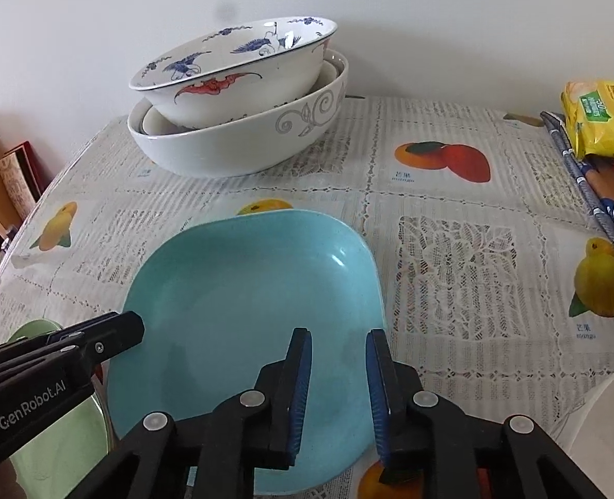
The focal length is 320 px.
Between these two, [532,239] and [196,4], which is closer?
[532,239]

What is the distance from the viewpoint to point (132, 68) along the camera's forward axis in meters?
0.351

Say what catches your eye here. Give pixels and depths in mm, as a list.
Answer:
- blue square plate [250,319]: 167 mm

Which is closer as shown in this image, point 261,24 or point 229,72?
point 229,72

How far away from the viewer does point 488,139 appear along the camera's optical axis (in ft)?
0.850

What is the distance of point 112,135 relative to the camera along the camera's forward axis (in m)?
0.372

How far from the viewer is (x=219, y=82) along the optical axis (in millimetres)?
177

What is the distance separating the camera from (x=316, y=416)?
0.131 meters

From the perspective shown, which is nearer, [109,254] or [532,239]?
[532,239]

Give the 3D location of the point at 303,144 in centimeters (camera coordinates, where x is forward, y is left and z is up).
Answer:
(22.4, 0.4, 7.6)

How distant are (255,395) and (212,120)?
0.186 metres

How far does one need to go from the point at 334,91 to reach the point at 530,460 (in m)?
0.231

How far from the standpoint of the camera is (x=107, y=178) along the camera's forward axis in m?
0.302

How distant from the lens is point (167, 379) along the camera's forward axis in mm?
150

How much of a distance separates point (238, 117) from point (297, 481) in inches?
8.48

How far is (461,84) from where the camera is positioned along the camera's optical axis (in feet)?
0.983

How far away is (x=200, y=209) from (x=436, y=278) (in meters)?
0.179

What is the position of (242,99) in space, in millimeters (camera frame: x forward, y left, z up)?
(195, 45, 101)
